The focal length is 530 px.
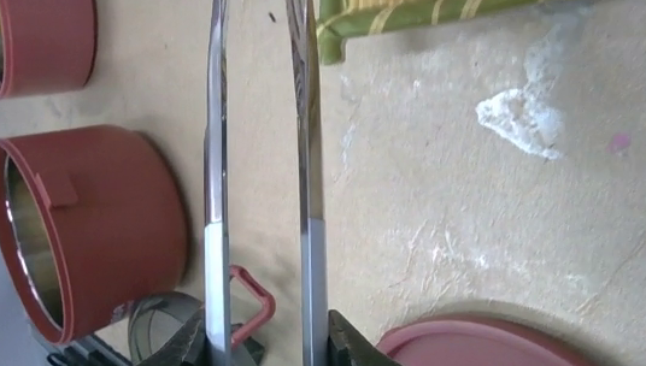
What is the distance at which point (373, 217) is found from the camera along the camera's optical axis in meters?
0.243

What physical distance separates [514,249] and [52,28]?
343mm

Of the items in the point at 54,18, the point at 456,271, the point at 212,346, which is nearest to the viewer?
the point at 212,346

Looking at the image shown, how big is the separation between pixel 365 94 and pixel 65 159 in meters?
0.191

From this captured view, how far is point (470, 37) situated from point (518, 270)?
86mm

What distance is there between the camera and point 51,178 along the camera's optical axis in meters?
0.286

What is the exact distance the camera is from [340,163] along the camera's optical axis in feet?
0.820

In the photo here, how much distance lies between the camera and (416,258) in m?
0.231

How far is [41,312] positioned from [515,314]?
0.334m

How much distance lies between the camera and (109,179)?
315 mm

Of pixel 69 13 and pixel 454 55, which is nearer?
pixel 454 55

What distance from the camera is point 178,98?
0.336 m

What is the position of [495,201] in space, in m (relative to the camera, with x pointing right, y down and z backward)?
(0.063, 0.007, -0.200)

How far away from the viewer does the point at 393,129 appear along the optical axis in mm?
225

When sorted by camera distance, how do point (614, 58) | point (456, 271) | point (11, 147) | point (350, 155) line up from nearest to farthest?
point (614, 58)
point (456, 271)
point (350, 155)
point (11, 147)

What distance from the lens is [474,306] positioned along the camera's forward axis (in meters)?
0.215

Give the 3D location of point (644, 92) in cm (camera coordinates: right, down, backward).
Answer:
(9.2, -2.6, -16.1)

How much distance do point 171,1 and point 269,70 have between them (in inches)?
3.77

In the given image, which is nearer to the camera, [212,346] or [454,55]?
[212,346]

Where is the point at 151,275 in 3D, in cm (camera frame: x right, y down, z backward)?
(-11.3, 6.1, -33.3)

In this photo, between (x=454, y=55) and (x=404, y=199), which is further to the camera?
(x=404, y=199)

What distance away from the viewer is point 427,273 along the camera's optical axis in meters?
0.228

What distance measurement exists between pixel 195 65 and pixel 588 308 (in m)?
0.241
